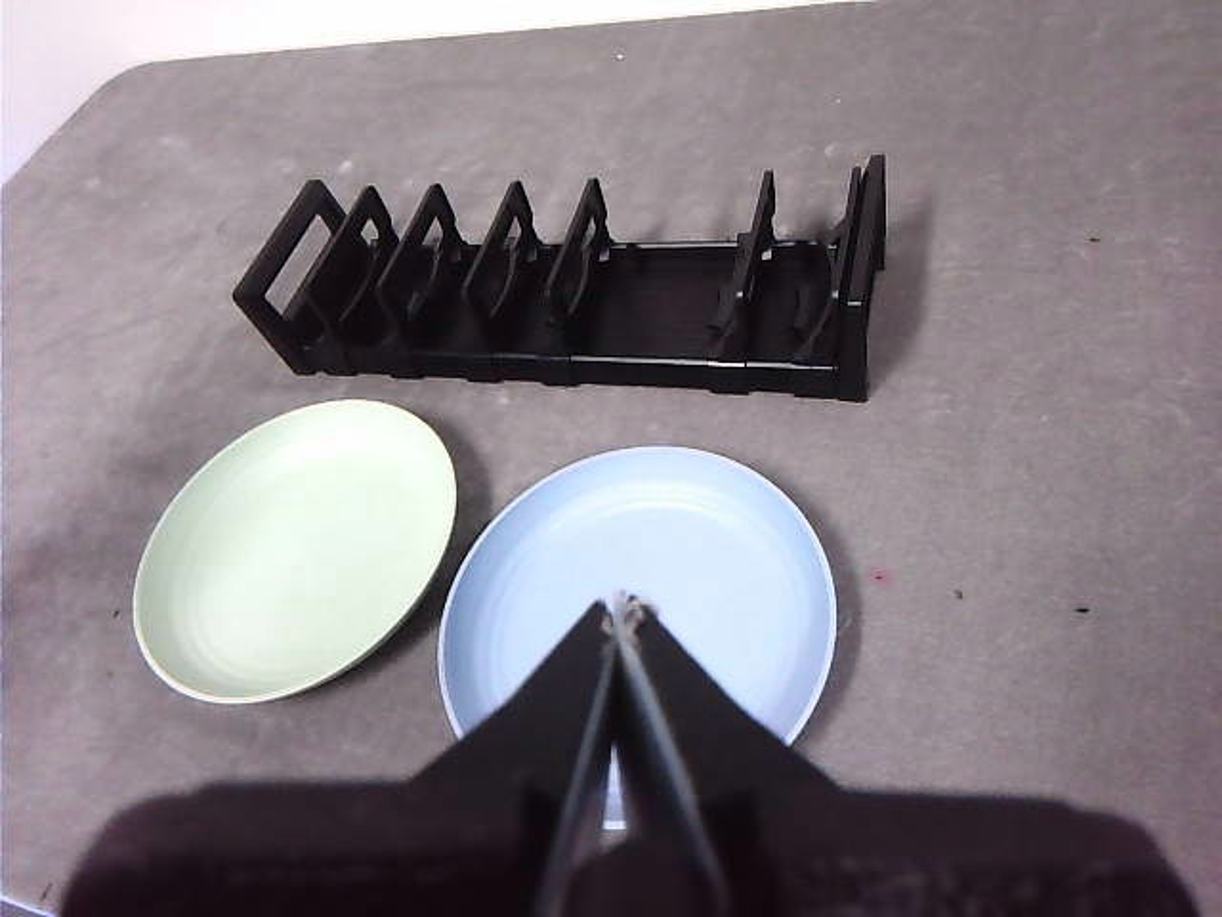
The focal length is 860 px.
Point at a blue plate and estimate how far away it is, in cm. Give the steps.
Pixel: (684, 530)
Opposite edges: (452, 589), (834, 595)
Size in pixels = sqrt((834 - 452)**2 + (595 - 589)**2) = 382 px
Physical size ~ 19.9 cm
Distance from the camera = focal length * physical size / size in pixels = 860 * 19.9 / 382 = 44.8 cm
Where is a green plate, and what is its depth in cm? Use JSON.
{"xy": [298, 545], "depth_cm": 52.9}
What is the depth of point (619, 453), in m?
0.484
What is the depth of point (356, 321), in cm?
60.0
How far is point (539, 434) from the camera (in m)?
0.540
